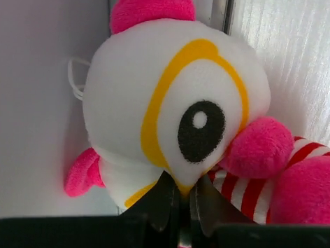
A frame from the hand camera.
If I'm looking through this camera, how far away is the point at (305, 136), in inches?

around 6.4 inches

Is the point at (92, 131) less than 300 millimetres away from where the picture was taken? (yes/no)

yes

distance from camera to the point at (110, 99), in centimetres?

around 10.6 centimetres

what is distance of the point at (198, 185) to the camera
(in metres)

around 0.104 metres

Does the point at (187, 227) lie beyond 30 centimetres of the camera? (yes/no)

no

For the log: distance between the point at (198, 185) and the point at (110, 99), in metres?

around 0.047 metres

